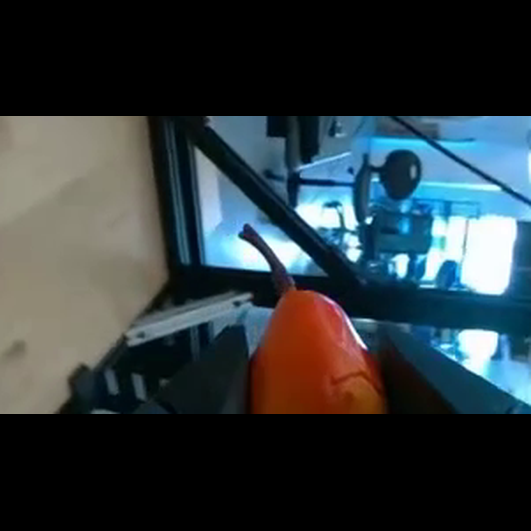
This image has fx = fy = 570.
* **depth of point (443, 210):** 438.7 cm
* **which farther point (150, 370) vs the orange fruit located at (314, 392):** point (150, 370)
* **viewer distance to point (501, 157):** 463.4 cm
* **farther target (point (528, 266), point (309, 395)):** point (528, 266)
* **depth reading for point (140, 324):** 64.1 cm
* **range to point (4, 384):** 44.9 cm
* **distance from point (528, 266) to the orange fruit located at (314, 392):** 483.4 cm
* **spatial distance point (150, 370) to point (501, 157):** 448.6 cm
